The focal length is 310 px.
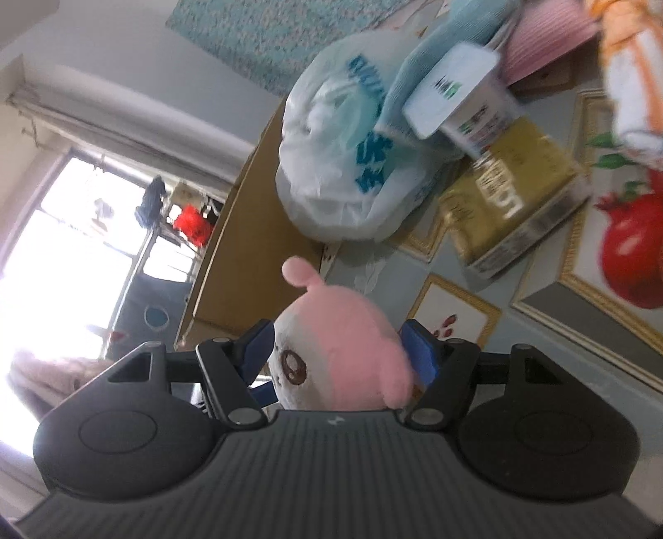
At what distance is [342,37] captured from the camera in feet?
4.86

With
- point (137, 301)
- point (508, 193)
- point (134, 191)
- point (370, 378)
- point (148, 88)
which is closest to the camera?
point (370, 378)

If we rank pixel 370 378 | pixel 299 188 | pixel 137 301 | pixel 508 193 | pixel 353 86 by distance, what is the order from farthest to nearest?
pixel 137 301 > pixel 299 188 > pixel 353 86 > pixel 508 193 > pixel 370 378

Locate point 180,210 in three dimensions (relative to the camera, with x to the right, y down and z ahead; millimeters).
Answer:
(-1491, -425, 2663)

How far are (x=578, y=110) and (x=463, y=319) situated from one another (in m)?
0.14

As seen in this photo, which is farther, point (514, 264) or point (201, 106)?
point (201, 106)

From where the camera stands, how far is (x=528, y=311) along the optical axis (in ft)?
0.41

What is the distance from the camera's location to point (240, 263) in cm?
30.4

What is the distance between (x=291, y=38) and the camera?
1509 mm

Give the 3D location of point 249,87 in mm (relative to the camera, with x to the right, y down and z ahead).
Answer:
(-566, -1087, 1746)

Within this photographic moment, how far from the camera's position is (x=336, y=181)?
0.22 meters

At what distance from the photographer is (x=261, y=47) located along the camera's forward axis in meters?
1.57

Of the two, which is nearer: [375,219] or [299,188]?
[375,219]

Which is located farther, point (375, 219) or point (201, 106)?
point (201, 106)

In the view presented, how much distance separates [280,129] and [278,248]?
0.607 feet

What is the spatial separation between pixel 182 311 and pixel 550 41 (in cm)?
264.6

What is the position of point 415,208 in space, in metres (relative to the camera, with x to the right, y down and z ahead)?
(0.062, -0.038, 0.240)

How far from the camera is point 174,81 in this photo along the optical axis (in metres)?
1.43

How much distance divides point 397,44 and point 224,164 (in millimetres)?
1660

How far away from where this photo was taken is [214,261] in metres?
0.29

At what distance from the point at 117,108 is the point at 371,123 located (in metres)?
1.92

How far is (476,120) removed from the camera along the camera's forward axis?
0.14 meters

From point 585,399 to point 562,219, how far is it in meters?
0.09
